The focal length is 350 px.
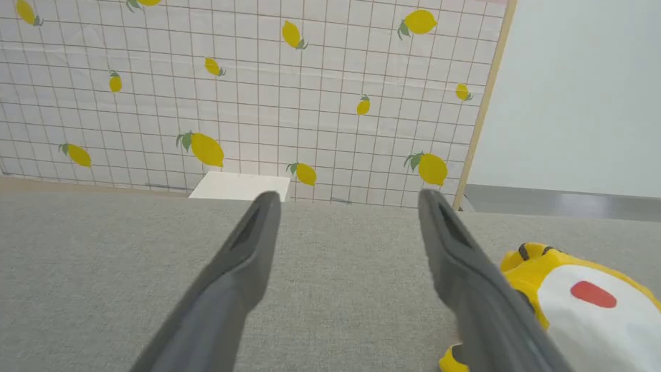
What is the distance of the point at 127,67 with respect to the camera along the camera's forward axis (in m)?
0.796

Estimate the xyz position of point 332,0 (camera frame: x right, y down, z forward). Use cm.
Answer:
(0.4, -39.8, 73.3)

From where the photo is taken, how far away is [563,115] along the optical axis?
1036 mm

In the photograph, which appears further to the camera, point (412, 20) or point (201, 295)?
point (412, 20)

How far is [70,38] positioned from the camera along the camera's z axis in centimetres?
76.4

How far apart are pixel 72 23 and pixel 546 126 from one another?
4.210ft

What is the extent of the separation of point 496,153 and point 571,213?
39.6 cm

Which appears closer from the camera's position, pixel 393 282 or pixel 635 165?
pixel 393 282

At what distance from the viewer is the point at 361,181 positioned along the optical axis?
94.2 cm

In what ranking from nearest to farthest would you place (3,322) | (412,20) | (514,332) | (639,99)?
(514,332) < (3,322) < (412,20) < (639,99)

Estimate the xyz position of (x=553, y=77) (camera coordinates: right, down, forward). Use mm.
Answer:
(645, -315, 982)

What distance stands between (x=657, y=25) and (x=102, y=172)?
157.7 cm

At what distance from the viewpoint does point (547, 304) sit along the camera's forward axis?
19.5 centimetres

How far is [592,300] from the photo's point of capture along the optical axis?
0.625ft

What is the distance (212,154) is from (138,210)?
1.783 feet

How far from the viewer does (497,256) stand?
0.347 m

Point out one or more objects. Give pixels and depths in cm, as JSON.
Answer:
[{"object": "lemon-print tiled wall panel", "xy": [236, 96], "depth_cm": 83.0}]

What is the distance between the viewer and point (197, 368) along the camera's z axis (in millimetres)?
62
